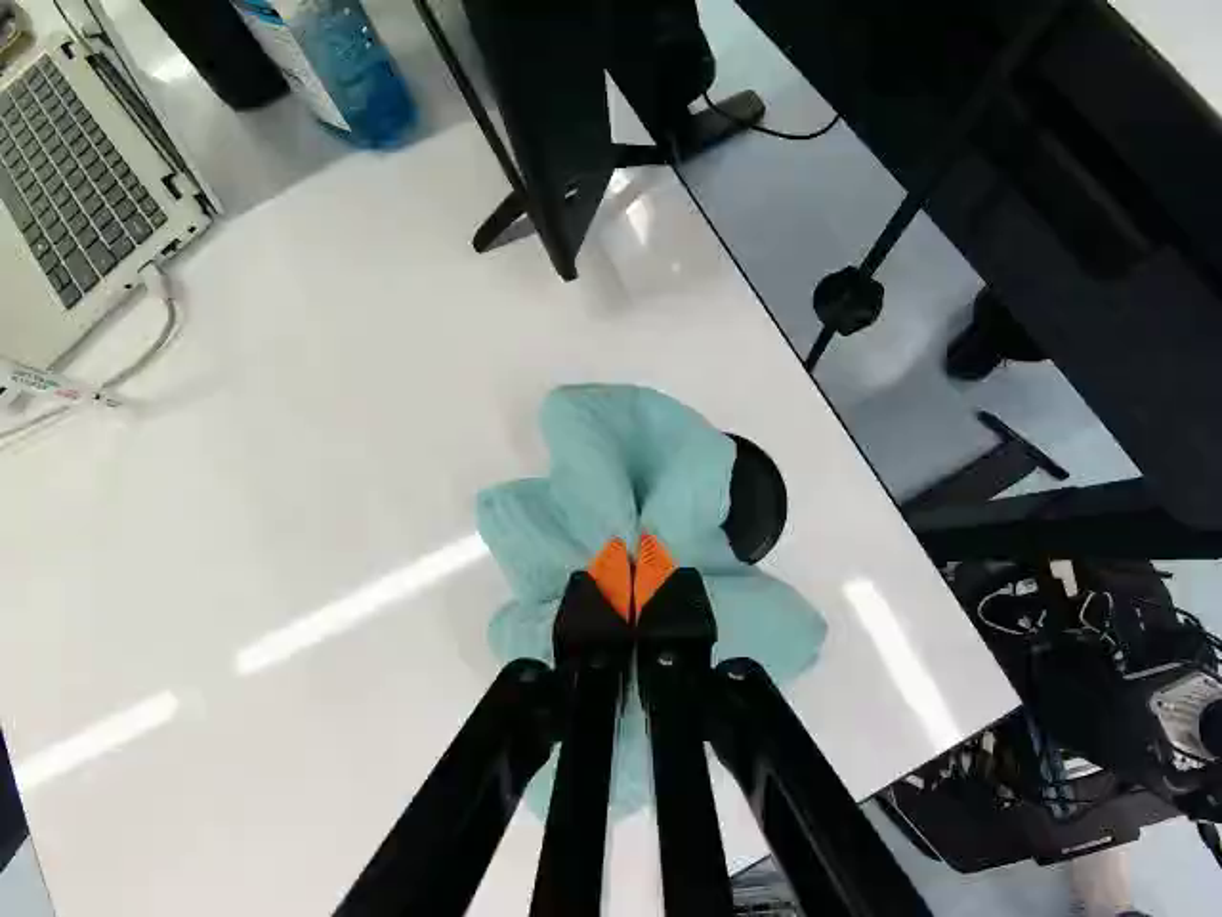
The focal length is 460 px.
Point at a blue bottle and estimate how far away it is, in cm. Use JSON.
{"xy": [325, 46], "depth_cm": 27.8}
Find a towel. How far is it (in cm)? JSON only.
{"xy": [642, 463], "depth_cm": 20.7}
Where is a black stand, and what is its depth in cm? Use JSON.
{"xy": [426, 870], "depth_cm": 8.2}
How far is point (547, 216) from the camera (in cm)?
23.2
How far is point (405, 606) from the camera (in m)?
0.29
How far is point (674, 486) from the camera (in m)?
0.20
